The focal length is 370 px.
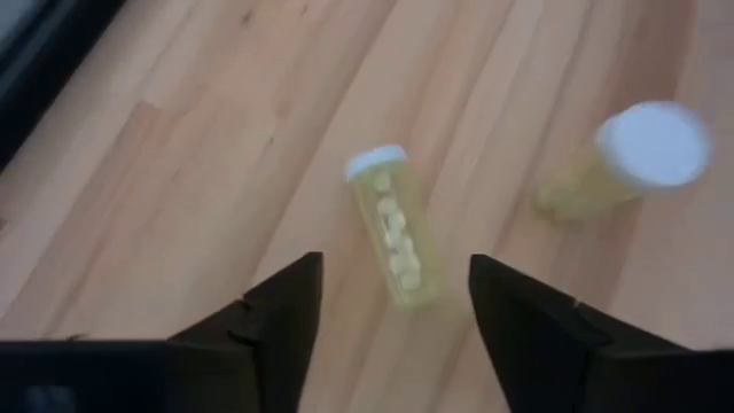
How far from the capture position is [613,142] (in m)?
0.11

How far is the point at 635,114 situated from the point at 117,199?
0.20m

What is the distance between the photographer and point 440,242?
159 millimetres

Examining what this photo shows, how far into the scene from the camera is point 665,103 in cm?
17.3

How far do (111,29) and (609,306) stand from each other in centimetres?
26.7

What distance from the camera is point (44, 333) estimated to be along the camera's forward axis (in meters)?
0.15

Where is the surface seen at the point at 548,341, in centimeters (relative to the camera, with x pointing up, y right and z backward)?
(-2.4, 3.4, -6.9)

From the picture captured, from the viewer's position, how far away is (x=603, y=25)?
0.603 feet

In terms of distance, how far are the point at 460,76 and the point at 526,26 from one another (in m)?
0.04

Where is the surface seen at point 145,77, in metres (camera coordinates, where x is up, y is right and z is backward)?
(0.065, -0.109, -0.179)

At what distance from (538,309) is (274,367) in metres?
0.05

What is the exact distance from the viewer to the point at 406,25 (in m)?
0.18

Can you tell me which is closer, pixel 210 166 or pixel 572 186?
pixel 572 186

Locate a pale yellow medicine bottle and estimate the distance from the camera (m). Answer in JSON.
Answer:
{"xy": [397, 234], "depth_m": 0.159}

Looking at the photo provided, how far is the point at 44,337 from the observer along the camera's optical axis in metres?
0.15

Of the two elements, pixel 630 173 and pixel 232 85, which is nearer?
pixel 630 173

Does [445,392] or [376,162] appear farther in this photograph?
[376,162]

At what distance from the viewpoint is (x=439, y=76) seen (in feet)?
0.58
